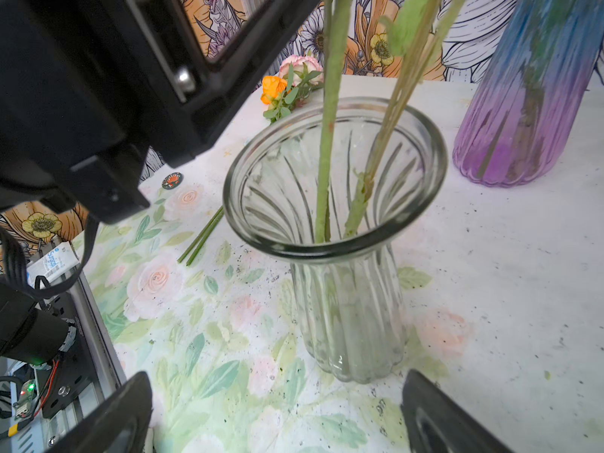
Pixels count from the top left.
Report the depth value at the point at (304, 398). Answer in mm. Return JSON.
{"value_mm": 249}
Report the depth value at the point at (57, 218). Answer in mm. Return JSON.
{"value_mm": 530}
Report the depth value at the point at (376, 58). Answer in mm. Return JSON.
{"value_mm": 612}
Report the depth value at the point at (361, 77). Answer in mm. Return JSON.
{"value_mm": 628}
